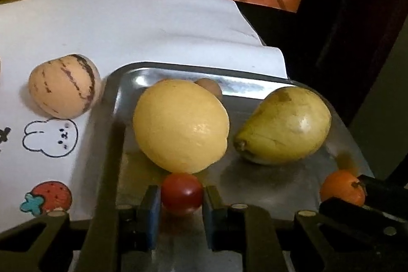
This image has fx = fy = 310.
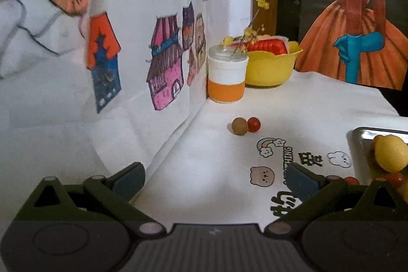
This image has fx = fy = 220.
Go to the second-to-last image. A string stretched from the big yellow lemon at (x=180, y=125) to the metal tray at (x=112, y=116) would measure 2.7 inches.
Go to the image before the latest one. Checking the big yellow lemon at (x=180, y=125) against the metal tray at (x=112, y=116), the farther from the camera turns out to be the metal tray.
